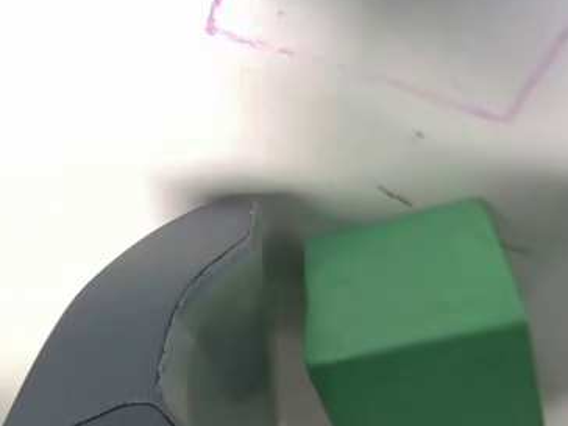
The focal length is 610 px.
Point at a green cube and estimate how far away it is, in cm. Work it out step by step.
Pixel: (415, 333)
Endpoints: (306, 358), (526, 321)
Size in the image = √((526 − 306)² + (358 − 321)²) = 223 px
Actual size ≈ 3.8 cm
Depth = focal length × actual size ÷ size in the image = 610 × 3.8 ÷ 223 = 10.4 cm
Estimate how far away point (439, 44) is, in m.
0.115
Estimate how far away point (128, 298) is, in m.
0.092
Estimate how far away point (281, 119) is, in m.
0.127
